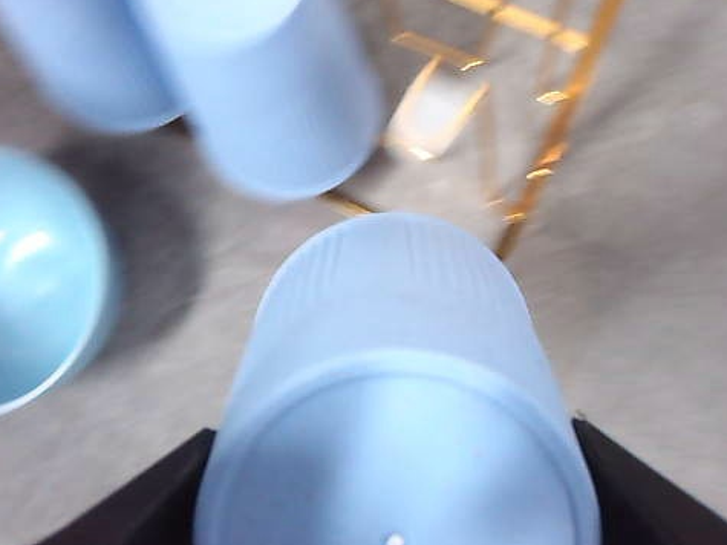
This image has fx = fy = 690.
<question>Which is closer to where the photo was taken from, the cup @ x=395, y=453 or the surface at x=689, y=397?</question>
<answer>The cup @ x=395, y=453</answer>
<question>Which is closer to where the photo was taken from, the surface at x=55, y=420 or the surface at x=498, y=538?</question>
<answer>The surface at x=498, y=538</answer>
<question>Which is closer to where the photo was taken from, the surface at x=277, y=149 or the cupboard @ x=563, y=86?</question>
<answer>The surface at x=277, y=149</answer>
<question>Estimate the distance that separates the cup @ x=395, y=453 and the cupboard @ x=563, y=86.</question>
<answer>12 inches</answer>
<question>the depth at the surface at x=5, y=230?</question>
<answer>14 inches</answer>
<question>Could you estimate how far the surface at x=560, y=346 is from the camera?</question>
<answer>13 inches</answer>
<question>Looking at this photo, what's the depth of the surface at x=163, y=337?</question>
<answer>14 inches</answer>
